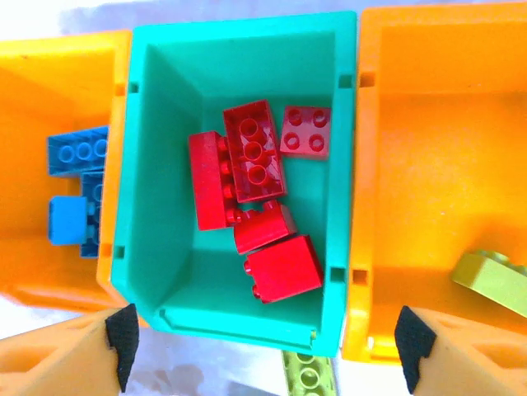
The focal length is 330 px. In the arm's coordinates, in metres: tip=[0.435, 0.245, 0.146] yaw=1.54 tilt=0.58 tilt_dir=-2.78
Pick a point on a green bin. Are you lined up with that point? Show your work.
Green bin: at (165, 91)
Spot straight below the gripper: (307, 274)
Gap right in the picture ≈ -0.079 m
Gap up in the picture ≈ 0.110 m
Picture right, in the arm's axes = (cos(yaw), sin(yaw)) = (cos(1.54), sin(1.54)) = (0.031, 1.000)
Picture up, in the arm's axes = (-sin(yaw), cos(yaw)) = (-1.000, 0.031)
Move = gap right × picture right + gap up × picture up = -0.079 × (0.031, 1.000) + 0.110 × (-1.000, 0.031) = (-0.112, -0.076) m
Target = tip + move = (0.435, 0.245) + (-0.112, -0.076) = (0.323, 0.169) m
Length of the move = √((-0.112)² + (-0.076)²) = 0.135 m
Lined up (within 0.02 m)? 0.135 ≥ 0.02, so no
